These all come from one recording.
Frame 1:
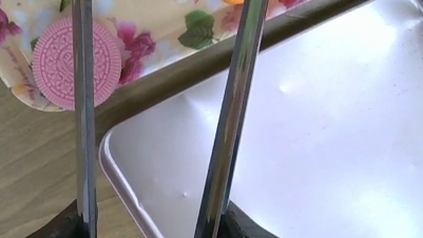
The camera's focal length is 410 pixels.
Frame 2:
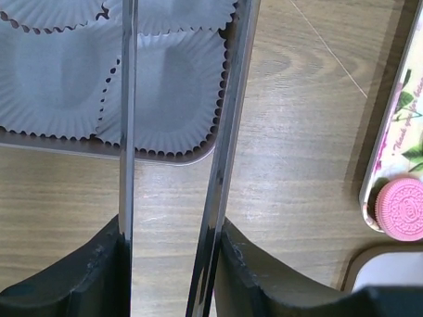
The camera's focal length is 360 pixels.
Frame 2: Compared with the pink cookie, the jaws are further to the left in the image.
